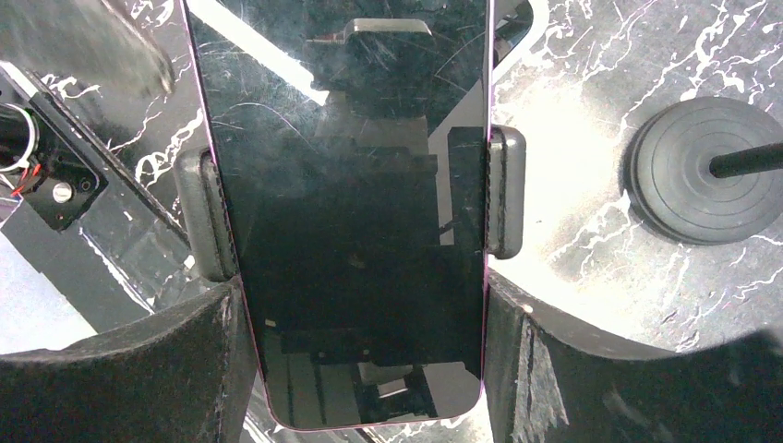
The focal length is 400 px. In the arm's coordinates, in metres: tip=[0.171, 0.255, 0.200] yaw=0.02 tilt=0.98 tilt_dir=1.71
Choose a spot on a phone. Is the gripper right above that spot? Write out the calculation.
Phone: at (346, 83)
Going straight down, the gripper lands at: (371, 273)
Offset right in the image ≈ 0.007 m, after correcting for the viewing angle (in raw pixels, the point is left of the landing spot)
Offset up in the image ≈ 0.046 m
Image right, in the arm's axes = (cos(yaw), sin(yaw)) = (cos(0.02), sin(0.02)) = (1.000, 0.020)
Image up, in the arm's axes = (-sin(yaw), cos(yaw)) = (-0.020, 1.000)
Move = offset right · image right + offset up · image up = 0.007 · (1.000, 0.020) + 0.046 · (-0.020, 1.000) = (0.006, 0.046) m
Target = tip + move = (0.171, 0.255) + (0.006, 0.046) = (0.177, 0.301) m
Length of the move = √(0.006² + 0.046²) = 0.046 m
Lined up (within 0.02 m)? 0.046 ≥ 0.02, so no
